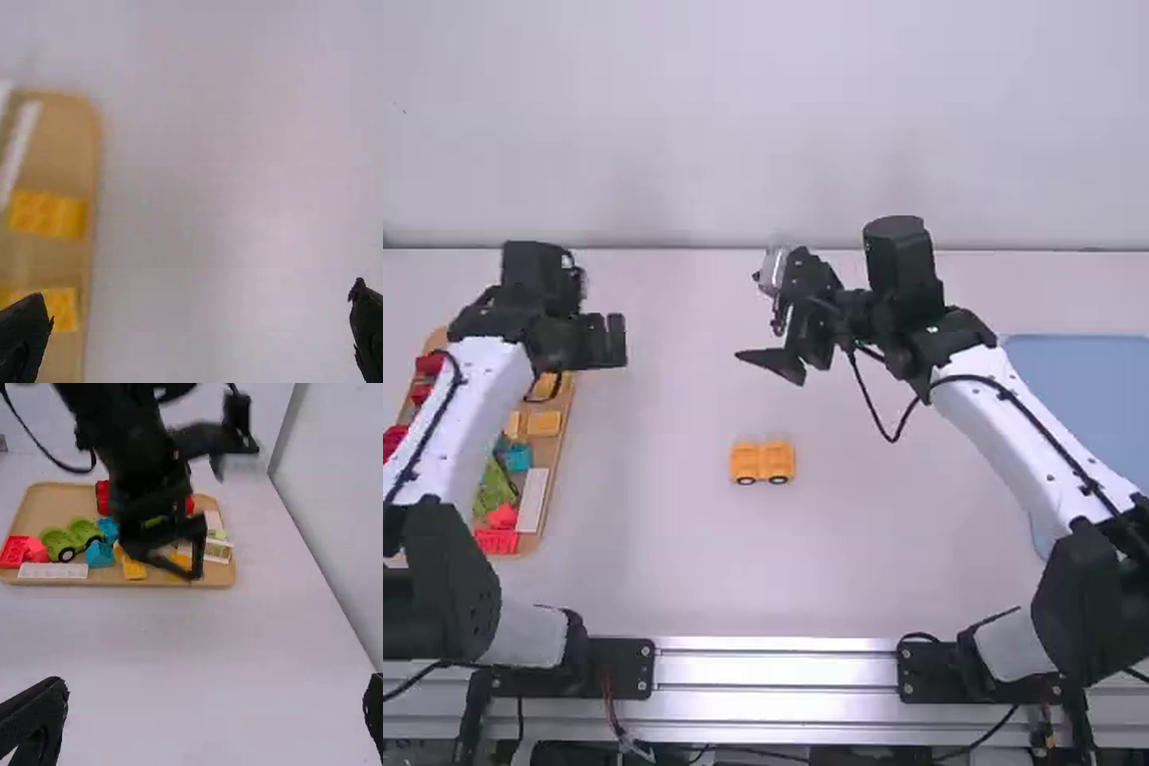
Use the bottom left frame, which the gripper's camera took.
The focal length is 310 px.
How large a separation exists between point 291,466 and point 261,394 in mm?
179

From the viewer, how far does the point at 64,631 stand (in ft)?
1.439

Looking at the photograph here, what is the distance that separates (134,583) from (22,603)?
0.517 ft

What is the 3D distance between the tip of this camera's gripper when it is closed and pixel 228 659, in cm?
36.1

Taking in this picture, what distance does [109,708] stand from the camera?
37.6cm

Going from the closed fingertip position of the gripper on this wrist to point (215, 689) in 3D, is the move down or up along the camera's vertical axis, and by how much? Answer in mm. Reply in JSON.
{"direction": "down", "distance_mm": 116}

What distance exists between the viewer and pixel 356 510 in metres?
0.545

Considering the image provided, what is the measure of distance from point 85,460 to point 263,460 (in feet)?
1.461

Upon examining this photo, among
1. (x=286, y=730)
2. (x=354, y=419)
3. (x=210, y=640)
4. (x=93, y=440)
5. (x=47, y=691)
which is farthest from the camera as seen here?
(x=354, y=419)

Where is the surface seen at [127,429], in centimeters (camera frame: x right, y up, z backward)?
(-4.4, 10.1, -22.2)

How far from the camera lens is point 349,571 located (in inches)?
22.07

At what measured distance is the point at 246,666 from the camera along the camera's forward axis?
439 millimetres

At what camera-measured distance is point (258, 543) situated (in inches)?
24.96

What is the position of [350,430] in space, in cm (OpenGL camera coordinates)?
(29.7, 26.9, -56.0)

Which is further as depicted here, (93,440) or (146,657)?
(146,657)

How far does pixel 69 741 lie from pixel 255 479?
0.711 m

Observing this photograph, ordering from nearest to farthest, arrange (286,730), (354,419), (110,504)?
(110,504)
(286,730)
(354,419)

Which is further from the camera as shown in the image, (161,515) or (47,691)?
(161,515)

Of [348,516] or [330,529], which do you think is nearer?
[348,516]

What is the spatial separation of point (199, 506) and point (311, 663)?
1.297 ft

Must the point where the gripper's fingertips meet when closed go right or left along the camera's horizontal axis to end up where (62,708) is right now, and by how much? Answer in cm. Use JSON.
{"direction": "left", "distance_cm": 4.7}

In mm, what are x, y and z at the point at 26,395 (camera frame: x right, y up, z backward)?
(-327, 355, -646)

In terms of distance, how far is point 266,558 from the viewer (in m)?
0.604

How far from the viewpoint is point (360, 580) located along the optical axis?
533mm

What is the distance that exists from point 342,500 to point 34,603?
55.9 centimetres

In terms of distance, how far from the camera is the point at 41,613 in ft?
1.484

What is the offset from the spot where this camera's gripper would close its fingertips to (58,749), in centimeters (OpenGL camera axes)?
(-4.7, -1.5, 0.0)
